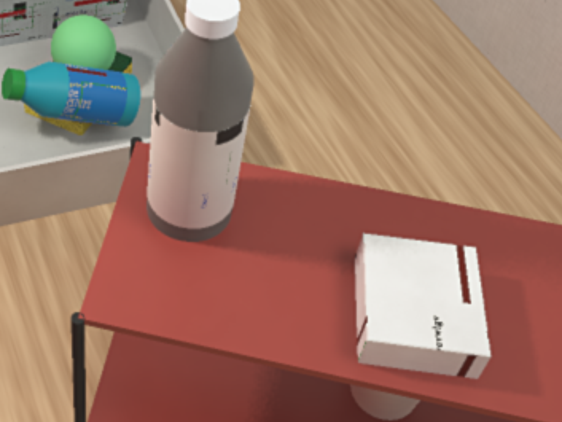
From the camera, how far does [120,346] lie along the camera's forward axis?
78.4 centimetres

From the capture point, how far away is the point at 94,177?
0.851m

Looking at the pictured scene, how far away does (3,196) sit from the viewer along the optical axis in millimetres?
821

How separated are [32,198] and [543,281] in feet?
1.444

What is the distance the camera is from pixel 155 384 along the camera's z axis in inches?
30.22

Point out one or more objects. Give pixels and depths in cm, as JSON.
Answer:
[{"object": "bottle", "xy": [75, 93], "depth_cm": 86.2}, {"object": "ball", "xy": [83, 43], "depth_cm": 89.8}]

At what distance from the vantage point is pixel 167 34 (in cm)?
99.4

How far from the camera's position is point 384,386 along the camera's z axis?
59.4cm

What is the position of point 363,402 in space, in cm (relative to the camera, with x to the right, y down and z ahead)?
(6.4, 15.2, 77.6)

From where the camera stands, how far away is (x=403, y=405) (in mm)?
759

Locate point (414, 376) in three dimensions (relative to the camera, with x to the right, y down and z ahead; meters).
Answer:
(0.081, 0.101, 0.602)

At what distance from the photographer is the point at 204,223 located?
628 mm
